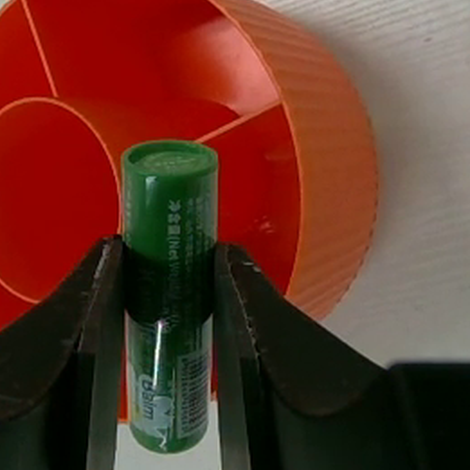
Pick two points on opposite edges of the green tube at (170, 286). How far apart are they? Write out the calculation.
Real size: about 6.6 cm
Endpoints: (170, 141), (170, 452)
Size in pixels = 452 - 141 = 311 px
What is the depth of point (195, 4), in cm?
26.9
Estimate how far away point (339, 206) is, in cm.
20.9
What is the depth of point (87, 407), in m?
0.072
